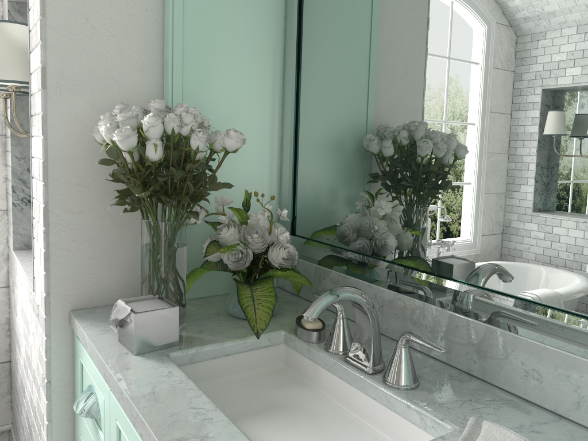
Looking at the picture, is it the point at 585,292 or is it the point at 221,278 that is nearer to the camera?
the point at 585,292

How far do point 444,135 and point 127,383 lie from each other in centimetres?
93

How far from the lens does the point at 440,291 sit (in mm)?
1262

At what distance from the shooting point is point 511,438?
0.85 m

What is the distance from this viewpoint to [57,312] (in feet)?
5.06

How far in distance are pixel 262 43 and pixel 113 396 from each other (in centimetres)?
120

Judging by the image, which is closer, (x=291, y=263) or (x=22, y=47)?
(x=291, y=263)

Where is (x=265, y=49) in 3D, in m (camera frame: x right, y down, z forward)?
(-0.10, -0.52, 1.78)

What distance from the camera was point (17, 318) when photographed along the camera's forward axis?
2231 mm

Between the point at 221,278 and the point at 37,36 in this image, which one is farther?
the point at 221,278

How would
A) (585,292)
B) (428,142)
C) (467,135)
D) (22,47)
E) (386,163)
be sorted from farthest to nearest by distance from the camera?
(22,47)
(386,163)
(428,142)
(467,135)
(585,292)

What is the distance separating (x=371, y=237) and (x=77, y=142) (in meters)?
0.92

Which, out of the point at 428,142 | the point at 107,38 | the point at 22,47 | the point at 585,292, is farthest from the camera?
the point at 22,47

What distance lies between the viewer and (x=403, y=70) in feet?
4.47

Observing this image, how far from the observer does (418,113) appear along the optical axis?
52.2 inches

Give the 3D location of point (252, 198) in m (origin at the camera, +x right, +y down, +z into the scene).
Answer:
(-0.15, 0.00, 1.81)

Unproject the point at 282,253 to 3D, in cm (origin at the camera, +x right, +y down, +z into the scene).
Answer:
(-3, 16, 149)

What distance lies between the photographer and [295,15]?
1.76 metres

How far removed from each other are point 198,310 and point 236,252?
0.94 feet

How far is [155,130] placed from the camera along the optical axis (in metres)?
1.29

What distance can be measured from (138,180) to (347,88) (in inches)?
26.7

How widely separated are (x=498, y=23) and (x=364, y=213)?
62cm

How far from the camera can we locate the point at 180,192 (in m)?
1.41
